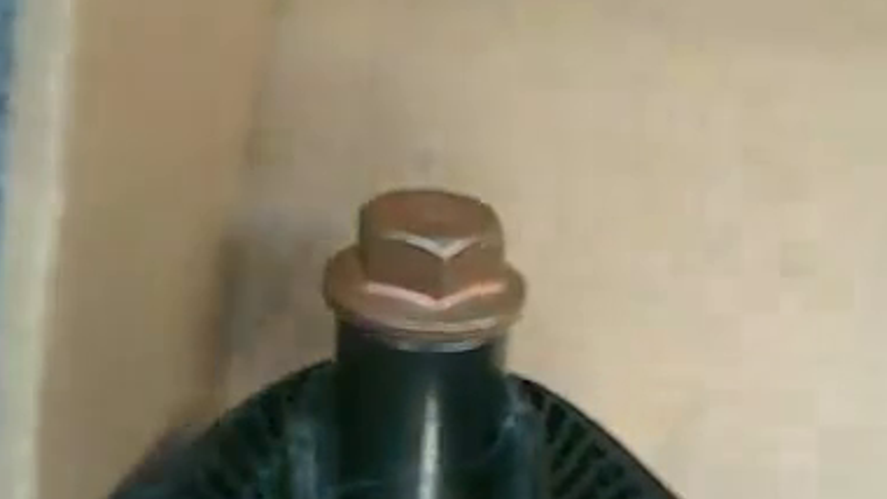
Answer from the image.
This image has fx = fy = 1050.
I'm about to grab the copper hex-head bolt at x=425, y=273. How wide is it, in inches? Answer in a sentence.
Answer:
From the image, the width of the copper hex-head bolt at x=425, y=273 is estimated at 0.7 in.
